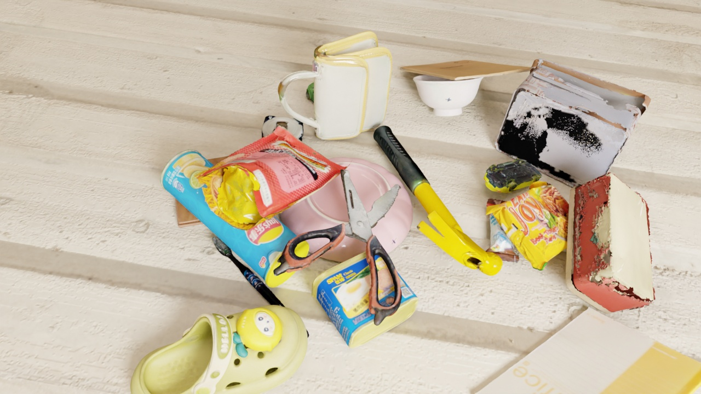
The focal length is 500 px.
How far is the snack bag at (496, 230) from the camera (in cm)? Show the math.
Edge pixels: (488, 198), (508, 261)
Actual span ≈ 9.2 cm
Span in the image = √((508 − 488)² + (261 − 198)²) = 66 px
Depth = focal length × actual span ÷ span in the image = 500 × 9.2 ÷ 66 = 69.7 cm
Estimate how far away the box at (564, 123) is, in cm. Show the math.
Edge pixels: (513, 92), (623, 147)
Actual span ≈ 19.5 cm
Span in the image = √((623 − 513)² + (147 − 92)²) = 123 px
Depth = focal length × actual span ÷ span in the image = 500 × 19.5 ÷ 123 = 79.3 cm
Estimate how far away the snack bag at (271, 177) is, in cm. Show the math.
Edge pixels: (211, 210), (312, 148)
Actual span ≈ 15.2 cm
Span in the image = √((312 − 211)² + (210 − 148)²) = 119 px
Depth = focal length × actual span ÷ span in the image = 500 × 15.2 ÷ 119 = 63.9 cm
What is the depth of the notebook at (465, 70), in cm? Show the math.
Edge pixels: (401, 67), (530, 68)
Actual span ≈ 23.1 cm
Span in the image = √((530 − 401)² + (68 − 67)²) = 129 px
Depth = focal length × actual span ÷ span in the image = 500 × 23.1 ÷ 129 = 89.5 cm
